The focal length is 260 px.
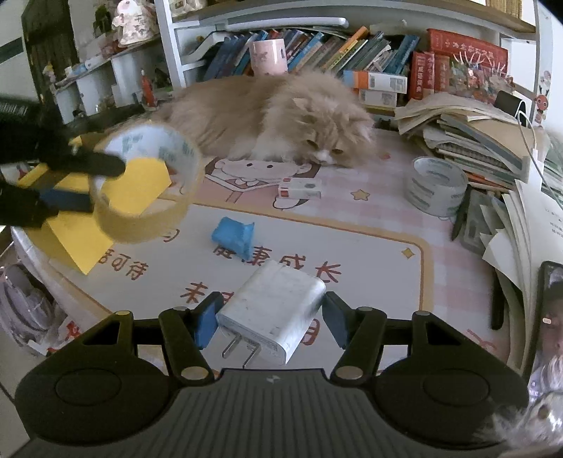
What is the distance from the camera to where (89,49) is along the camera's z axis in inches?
38.58

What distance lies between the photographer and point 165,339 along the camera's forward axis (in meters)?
0.072

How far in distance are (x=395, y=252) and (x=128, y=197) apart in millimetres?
348

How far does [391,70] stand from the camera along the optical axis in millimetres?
482

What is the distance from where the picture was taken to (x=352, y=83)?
0.492 meters

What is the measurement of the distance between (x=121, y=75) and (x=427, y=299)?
121.7cm

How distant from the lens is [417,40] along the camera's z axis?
40.4cm

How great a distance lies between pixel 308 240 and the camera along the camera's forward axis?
0.280 meters

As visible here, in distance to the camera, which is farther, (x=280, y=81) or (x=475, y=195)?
(x=280, y=81)

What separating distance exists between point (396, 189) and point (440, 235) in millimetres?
100

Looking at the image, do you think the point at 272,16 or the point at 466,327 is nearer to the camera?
the point at 466,327

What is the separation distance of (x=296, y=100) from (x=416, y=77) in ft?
1.151

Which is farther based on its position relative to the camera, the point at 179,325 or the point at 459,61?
the point at 459,61

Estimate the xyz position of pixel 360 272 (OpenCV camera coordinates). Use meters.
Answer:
(0.085, 0.037, 0.241)

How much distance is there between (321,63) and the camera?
0.545m

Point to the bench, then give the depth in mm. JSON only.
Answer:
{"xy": [369, 226], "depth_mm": 286}

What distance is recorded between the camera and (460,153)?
31.3 cm

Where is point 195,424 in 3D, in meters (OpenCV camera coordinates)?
(-0.015, 0.037, 0.040)
